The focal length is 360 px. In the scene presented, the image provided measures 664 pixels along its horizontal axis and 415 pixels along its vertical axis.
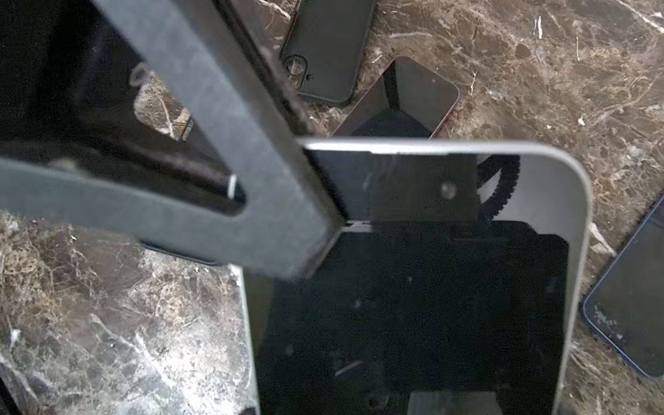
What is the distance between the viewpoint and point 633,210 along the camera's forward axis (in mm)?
260

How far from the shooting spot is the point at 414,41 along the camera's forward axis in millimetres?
347

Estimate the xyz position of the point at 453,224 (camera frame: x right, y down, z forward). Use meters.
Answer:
(0.025, 0.003, 0.069)

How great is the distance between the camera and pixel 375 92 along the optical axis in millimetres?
325

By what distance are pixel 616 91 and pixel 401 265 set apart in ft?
1.159

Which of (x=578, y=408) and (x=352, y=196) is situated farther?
(x=578, y=408)

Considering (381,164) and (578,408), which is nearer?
(381,164)

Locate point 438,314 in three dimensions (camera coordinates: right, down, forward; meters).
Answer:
(0.023, 0.021, 0.074)

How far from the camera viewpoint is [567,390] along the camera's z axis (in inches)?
9.07

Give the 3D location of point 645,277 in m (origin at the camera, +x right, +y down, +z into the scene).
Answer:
(0.240, 0.050, 0.236)

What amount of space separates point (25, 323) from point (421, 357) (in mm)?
340

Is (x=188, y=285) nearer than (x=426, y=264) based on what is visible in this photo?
No

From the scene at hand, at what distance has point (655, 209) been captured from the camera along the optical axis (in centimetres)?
24.9

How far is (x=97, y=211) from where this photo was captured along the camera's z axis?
0.234 feet

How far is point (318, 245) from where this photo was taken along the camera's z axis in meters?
0.070

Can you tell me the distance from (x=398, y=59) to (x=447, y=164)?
0.294 metres

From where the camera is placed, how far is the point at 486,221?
0.223ft

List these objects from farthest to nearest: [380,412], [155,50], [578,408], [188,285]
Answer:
[188,285] > [578,408] > [380,412] > [155,50]

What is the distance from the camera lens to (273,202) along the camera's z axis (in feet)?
0.221

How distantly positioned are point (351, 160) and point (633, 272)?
290 mm

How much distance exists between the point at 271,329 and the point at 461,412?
46mm

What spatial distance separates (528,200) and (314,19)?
1.152 ft

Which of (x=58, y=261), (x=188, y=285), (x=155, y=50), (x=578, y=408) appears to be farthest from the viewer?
(x=58, y=261)
